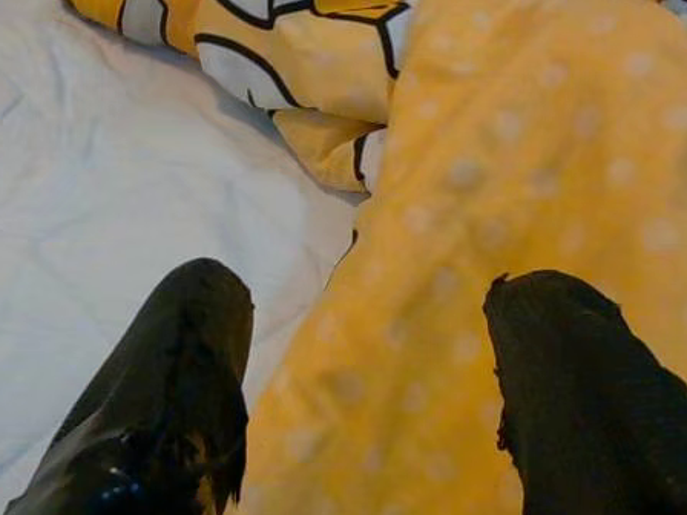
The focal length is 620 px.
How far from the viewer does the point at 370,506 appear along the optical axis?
0.217 metres

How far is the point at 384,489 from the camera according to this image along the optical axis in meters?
0.219

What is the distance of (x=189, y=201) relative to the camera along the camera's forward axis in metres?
0.334

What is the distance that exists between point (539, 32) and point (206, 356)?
227mm

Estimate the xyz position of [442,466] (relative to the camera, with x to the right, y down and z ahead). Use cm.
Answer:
(3.4, 7.2, 22.0)

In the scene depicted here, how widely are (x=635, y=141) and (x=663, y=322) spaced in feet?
0.205

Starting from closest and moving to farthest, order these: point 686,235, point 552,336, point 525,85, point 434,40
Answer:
point 552,336
point 686,235
point 525,85
point 434,40

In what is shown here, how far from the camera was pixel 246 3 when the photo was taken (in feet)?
1.169

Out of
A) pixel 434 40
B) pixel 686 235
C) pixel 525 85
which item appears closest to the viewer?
pixel 686 235

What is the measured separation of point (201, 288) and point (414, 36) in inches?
10.60

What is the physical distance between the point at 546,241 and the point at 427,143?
69 millimetres

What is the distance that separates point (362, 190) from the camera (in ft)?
1.061

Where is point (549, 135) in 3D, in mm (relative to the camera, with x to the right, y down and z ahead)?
(74, -44, 228)

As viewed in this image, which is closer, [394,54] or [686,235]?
[686,235]

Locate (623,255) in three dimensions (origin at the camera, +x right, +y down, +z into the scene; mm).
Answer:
(89, -1, 202)

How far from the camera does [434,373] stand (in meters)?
0.225

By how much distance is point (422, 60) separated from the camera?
30.9cm

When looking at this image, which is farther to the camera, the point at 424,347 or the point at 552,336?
the point at 424,347

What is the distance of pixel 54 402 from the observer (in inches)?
9.83

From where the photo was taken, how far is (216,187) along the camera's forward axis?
344 millimetres

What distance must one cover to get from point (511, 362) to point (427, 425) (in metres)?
0.133

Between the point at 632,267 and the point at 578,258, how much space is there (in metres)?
0.018
